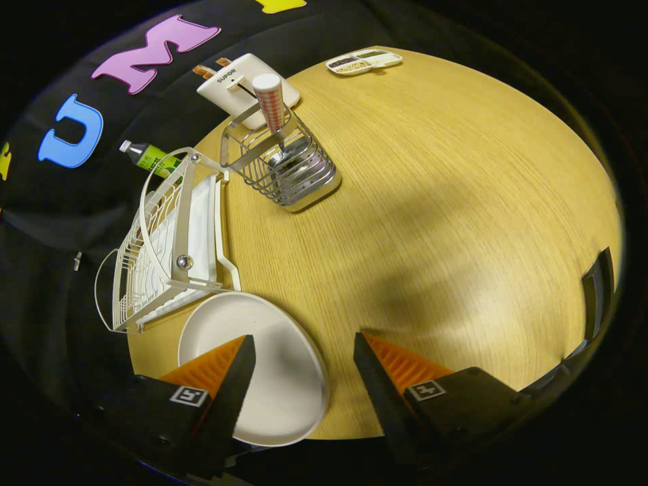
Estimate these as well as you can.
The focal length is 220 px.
1. depth of the green bottle at pixel [149, 157] relative to the surface at [441, 293], how much more
Use cm.
19.4 centimeters
2. When you look at this photo, can you tell me which of the two, the surface at [436, 119] or the surface at [146, 200], is positioned farther away from the camera that took it?
the surface at [146, 200]
3. Given the surface at [228, 260] and the surface at [444, 129], return the one closer to the camera.
the surface at [444, 129]
4. i need the depth for the white plate at pixel [277, 377]
Use cm.
16.4 centimeters
